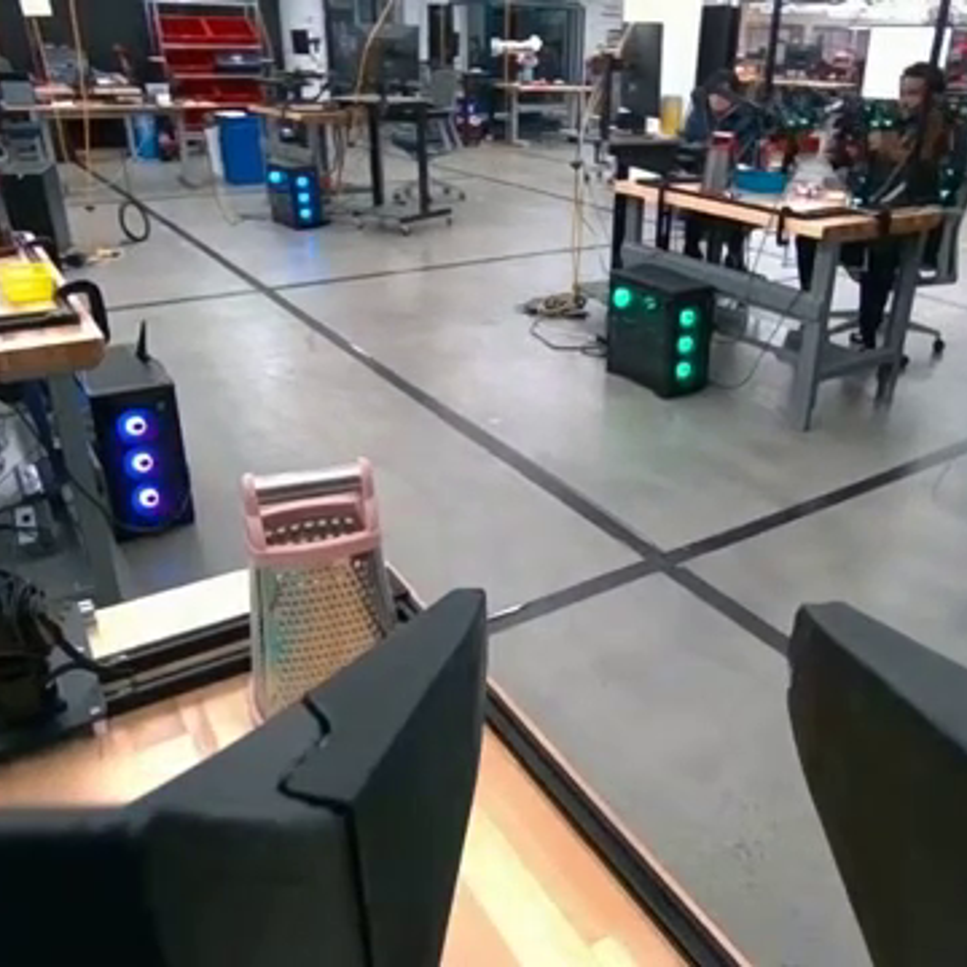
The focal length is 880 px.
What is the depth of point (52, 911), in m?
0.035
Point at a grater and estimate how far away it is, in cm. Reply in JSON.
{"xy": [312, 533], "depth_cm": 74.9}
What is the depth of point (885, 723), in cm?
7.9
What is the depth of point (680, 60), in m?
4.127
